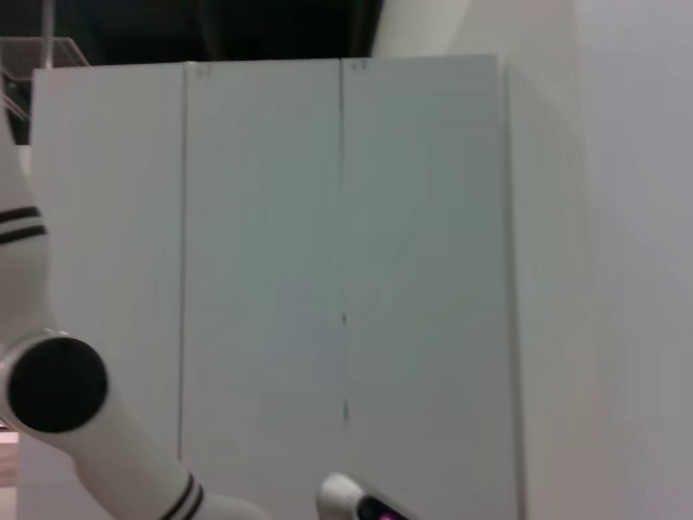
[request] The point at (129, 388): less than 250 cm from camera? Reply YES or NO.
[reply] YES.
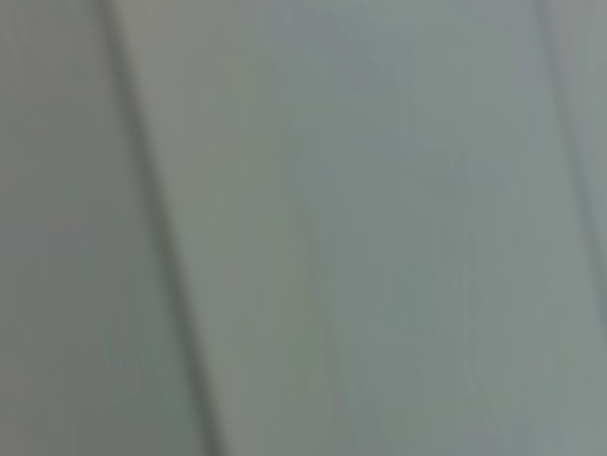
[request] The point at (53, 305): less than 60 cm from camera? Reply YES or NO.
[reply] NO.
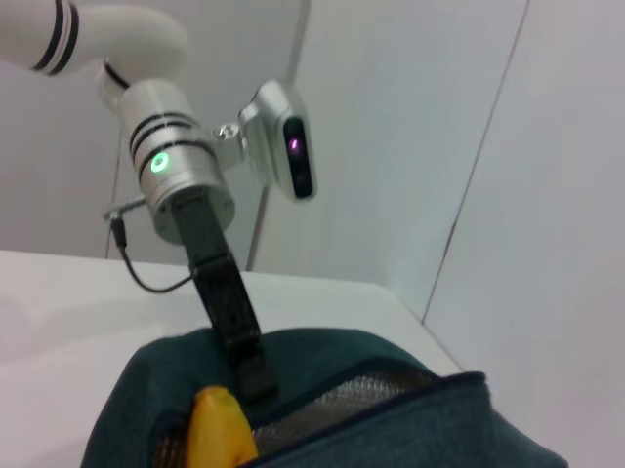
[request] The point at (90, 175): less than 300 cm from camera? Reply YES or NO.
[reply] YES.
